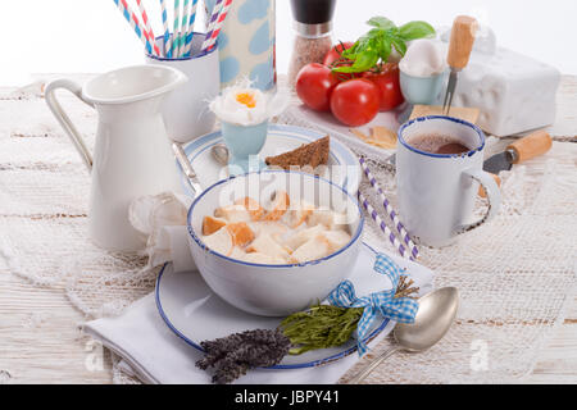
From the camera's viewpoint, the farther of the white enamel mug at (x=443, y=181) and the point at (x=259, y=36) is the point at (x=259, y=36).
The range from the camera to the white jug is 84cm.
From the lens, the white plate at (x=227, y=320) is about 77cm away.
